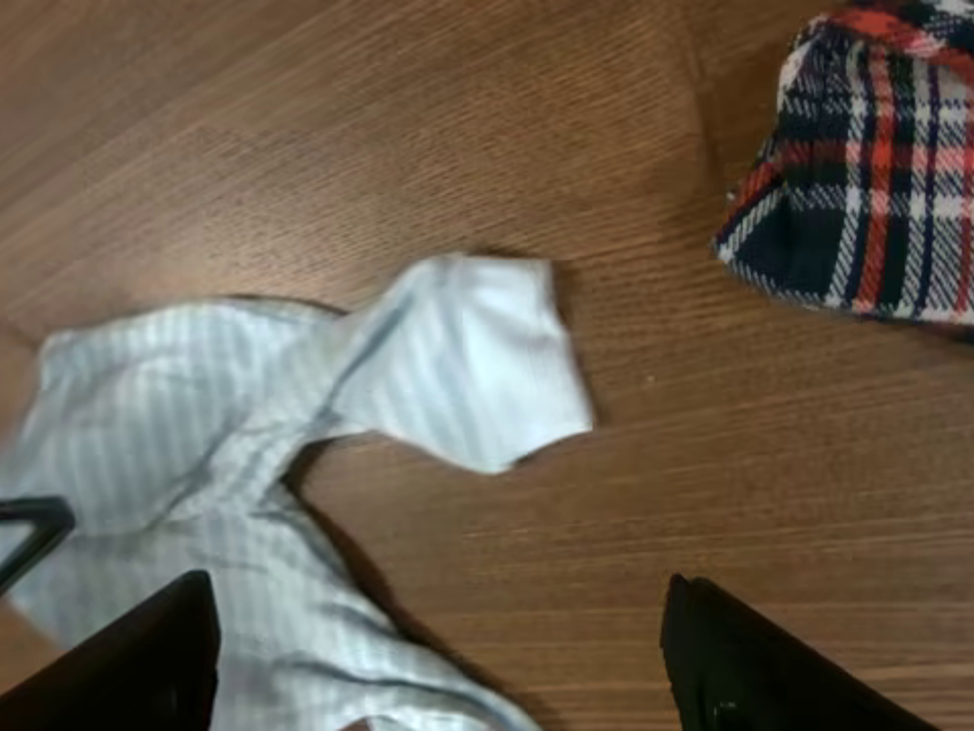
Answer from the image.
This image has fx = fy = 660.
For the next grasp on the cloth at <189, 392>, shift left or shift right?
Going by the photo, left.
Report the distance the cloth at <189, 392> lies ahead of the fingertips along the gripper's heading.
18.3 centimetres along the approach axis.
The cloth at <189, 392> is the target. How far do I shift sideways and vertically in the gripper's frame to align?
It's 11.8 centimetres left and 6.0 centimetres down in the gripper's frame.
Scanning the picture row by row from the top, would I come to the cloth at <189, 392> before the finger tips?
Yes.
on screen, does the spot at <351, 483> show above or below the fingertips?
The spot at <351, 483> appears above the fingertips in the frame.
